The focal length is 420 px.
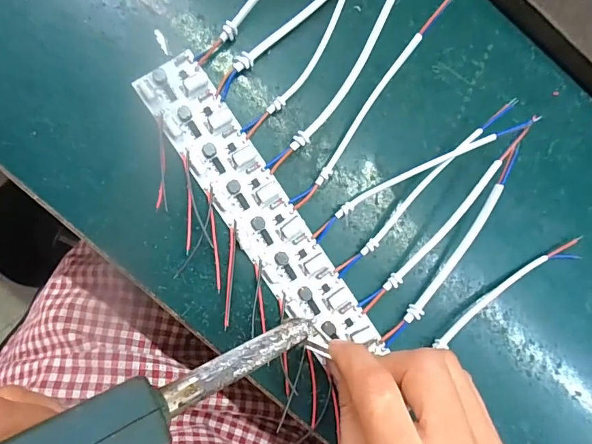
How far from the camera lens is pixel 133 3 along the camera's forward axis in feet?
0.735

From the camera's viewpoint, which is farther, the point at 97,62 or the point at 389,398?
the point at 97,62

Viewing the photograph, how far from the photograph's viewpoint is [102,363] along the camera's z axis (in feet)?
0.975

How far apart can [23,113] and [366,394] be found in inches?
8.79

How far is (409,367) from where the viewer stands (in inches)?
7.68

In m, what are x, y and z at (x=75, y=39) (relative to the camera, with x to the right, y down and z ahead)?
(-0.120, -0.099, 0.217)

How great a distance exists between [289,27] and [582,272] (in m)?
0.239

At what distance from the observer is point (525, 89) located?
0.275 metres

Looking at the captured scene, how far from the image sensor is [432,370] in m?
0.191

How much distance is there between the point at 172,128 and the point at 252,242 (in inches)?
3.04

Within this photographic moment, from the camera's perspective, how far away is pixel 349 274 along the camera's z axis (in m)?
0.246

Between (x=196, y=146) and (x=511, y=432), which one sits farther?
(x=511, y=432)

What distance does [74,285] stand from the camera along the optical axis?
33.3cm

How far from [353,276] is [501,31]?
0.594ft

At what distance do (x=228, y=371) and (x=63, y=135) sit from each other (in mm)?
153

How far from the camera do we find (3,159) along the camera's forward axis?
21.2cm

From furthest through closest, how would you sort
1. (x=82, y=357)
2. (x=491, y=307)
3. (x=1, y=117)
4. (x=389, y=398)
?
(x=82, y=357), (x=491, y=307), (x=1, y=117), (x=389, y=398)

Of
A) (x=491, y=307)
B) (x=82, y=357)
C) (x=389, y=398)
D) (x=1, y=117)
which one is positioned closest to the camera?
(x=389, y=398)

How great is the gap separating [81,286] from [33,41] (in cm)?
19.7

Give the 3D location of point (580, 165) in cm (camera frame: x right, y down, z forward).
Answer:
(18.2, -3.6, 28.2)

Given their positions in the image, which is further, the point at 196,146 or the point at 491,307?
the point at 491,307

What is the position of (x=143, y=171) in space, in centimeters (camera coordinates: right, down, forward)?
(-8.4, -2.7, 22.2)

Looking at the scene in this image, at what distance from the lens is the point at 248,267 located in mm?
234
